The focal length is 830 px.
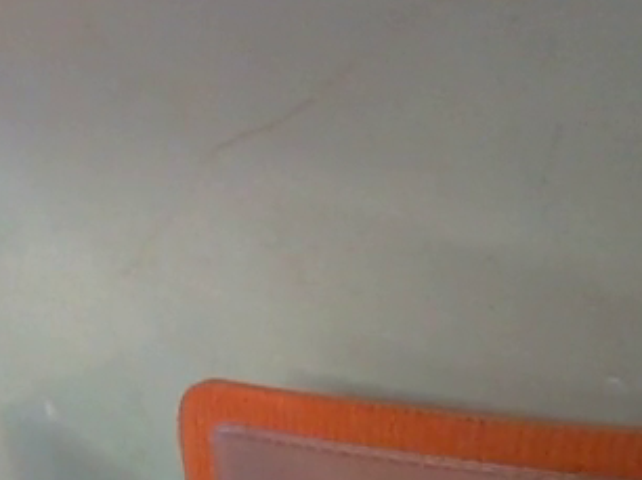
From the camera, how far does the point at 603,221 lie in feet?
0.30

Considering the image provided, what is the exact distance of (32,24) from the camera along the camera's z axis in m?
0.17

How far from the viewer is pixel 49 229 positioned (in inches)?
7.47

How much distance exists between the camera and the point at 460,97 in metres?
0.10

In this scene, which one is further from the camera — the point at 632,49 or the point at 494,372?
the point at 494,372

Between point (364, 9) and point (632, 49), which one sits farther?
point (364, 9)

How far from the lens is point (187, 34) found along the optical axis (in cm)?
13.1

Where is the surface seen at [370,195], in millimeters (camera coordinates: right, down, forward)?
(6, -6, 115)

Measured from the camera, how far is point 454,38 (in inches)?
3.88

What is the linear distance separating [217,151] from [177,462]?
80mm

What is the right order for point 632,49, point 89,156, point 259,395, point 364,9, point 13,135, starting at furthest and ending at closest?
1. point 13,135
2. point 89,156
3. point 259,395
4. point 364,9
5. point 632,49

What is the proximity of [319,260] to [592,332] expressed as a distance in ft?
0.14

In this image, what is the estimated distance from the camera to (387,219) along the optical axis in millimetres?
114

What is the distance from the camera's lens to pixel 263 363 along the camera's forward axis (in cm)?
14.5

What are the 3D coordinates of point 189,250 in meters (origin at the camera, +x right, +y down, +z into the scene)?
(-0.024, 0.002, 0.150)

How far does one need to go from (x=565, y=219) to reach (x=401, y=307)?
29 millimetres

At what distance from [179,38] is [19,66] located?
0.06 meters

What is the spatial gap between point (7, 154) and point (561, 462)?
0.15 metres

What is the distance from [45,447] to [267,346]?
5.18 inches

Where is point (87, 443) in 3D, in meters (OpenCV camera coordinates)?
(-0.064, 0.056, 0.216)

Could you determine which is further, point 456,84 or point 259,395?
point 259,395

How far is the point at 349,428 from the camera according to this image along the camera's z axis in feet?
0.39

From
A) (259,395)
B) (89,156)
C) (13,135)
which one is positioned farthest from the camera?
(13,135)
